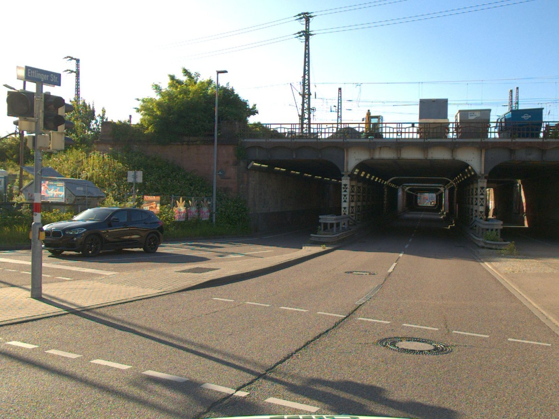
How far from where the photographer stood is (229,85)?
37814 millimetres

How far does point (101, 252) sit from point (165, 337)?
11.6m

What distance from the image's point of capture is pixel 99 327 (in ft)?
23.6

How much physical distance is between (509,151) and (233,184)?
16262 millimetres

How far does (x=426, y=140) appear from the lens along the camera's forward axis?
32386mm

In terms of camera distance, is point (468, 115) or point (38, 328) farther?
point (468, 115)

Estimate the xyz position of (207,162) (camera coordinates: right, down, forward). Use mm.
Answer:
(-4571, -2810, 35620)

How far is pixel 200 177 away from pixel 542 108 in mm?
20542

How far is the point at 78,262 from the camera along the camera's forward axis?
631 inches

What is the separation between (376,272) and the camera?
14.9 meters

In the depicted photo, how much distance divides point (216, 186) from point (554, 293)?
2224 centimetres

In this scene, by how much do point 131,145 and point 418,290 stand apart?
2856cm

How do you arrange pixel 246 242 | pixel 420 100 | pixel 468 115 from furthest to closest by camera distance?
pixel 420 100, pixel 468 115, pixel 246 242

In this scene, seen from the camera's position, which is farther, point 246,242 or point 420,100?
point 420,100

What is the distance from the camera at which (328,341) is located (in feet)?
22.4

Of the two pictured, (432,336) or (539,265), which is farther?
(539,265)

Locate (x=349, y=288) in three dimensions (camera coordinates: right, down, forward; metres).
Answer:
(1.47, 1.57, 11.77)

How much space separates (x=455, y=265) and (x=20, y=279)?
492 inches

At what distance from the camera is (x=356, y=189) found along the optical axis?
133 ft

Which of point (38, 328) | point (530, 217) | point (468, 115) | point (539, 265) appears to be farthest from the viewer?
point (530, 217)

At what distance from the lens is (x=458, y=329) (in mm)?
7725

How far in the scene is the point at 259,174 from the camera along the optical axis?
3754cm

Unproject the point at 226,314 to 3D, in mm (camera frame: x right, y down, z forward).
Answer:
(-786, 1469, 8331)
